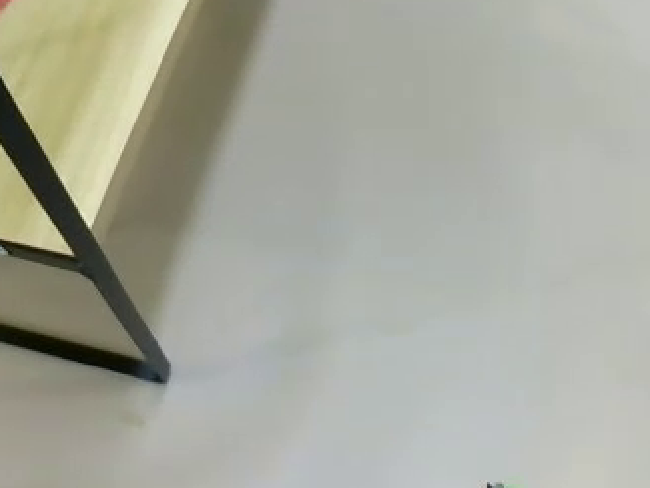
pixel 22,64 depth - 11.2 in
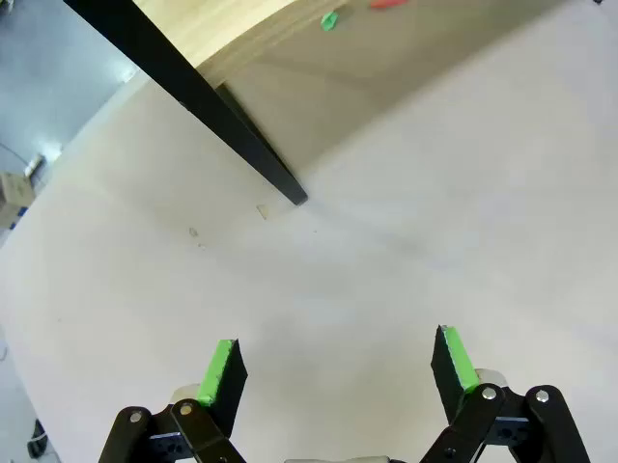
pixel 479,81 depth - 9.5 in
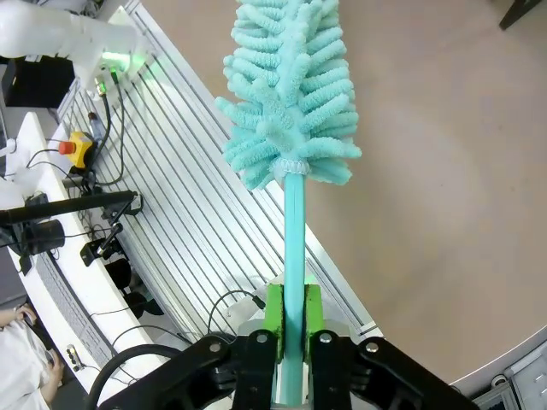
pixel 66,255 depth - 28.4 in
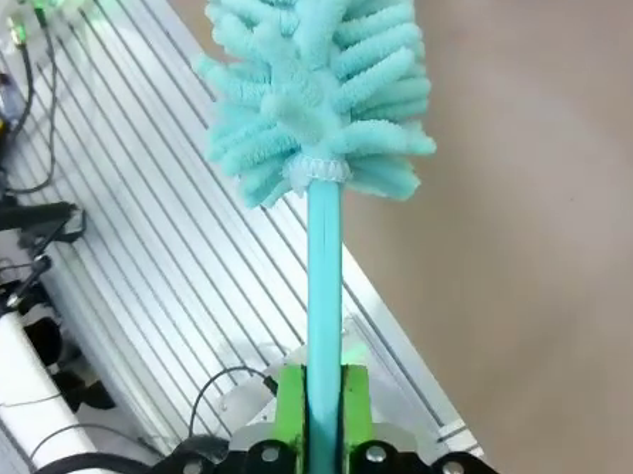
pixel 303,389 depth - 5.1 in
